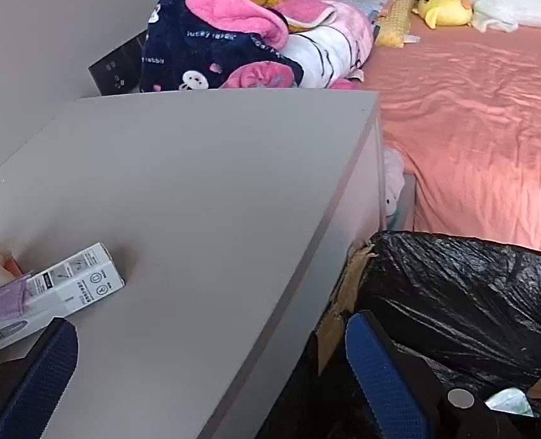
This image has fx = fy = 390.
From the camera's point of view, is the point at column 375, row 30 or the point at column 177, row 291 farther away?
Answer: The point at column 375, row 30.
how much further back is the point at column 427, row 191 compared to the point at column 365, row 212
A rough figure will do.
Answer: Around 0.37m.
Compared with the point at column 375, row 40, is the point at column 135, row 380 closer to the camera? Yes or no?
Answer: Yes.
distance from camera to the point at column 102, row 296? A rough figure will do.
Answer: Around 0.25m.
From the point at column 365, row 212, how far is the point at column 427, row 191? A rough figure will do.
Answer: Around 0.44m.
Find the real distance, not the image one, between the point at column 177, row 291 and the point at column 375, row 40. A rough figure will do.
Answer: Around 1.13m.
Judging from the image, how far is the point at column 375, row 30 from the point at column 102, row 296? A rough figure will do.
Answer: Around 1.17m.
